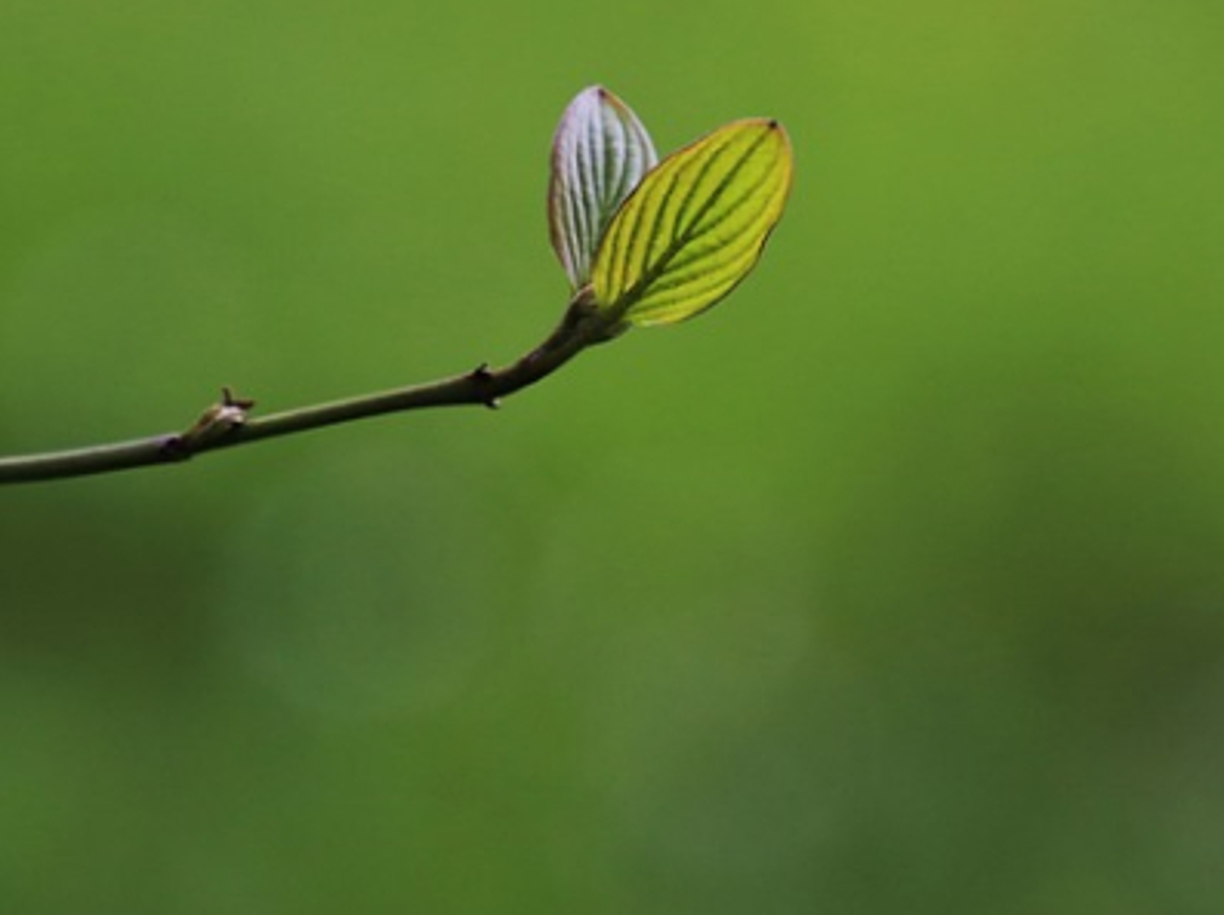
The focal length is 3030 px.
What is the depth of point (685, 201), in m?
0.378
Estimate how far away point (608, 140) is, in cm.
39.0
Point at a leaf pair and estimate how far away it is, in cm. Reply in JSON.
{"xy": [661, 211], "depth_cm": 37.9}
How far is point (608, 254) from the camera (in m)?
0.380
